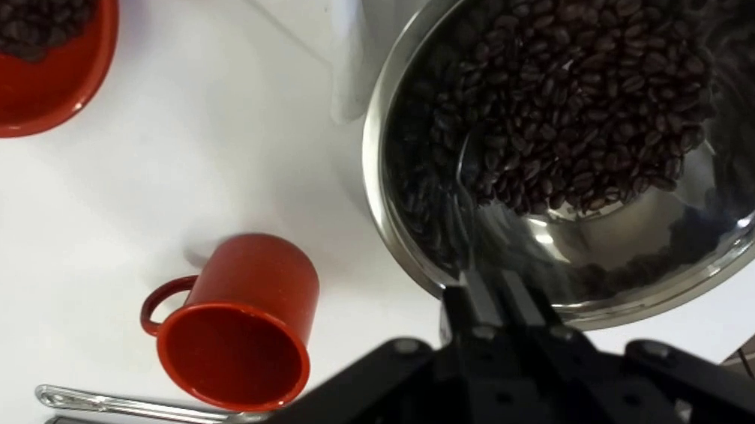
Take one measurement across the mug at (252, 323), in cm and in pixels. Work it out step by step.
True size ≈ 10.9 cm
Edge pixels: (173, 382), (317, 276)
Apparent size = √((317 − 173)² + (382 − 276)²) = 179 px
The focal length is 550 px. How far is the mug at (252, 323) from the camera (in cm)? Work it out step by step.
Depth = focal length × true size ÷ apparent size = 550 × 10.9 ÷ 179 = 33.5 cm
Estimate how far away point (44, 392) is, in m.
0.48
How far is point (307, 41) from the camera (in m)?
0.27
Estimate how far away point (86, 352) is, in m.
0.45
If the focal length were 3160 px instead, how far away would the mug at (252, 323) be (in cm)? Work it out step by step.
Depth = focal length × true size ÷ apparent size = 3160 × 10.9 ÷ 179 = 192.4 cm
